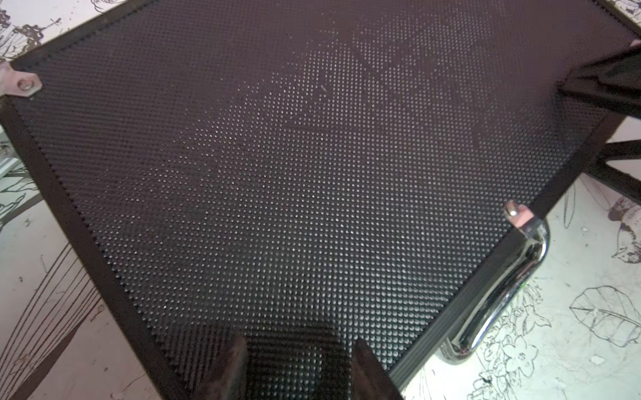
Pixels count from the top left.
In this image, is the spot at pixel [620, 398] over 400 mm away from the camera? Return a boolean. false
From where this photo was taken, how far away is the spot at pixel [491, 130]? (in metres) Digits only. 0.141
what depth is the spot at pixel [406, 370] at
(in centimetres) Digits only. 10.2
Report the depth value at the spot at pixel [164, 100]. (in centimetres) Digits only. 12.3
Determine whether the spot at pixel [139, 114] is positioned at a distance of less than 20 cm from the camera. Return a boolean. true
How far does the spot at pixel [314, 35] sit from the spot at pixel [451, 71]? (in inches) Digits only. 2.9
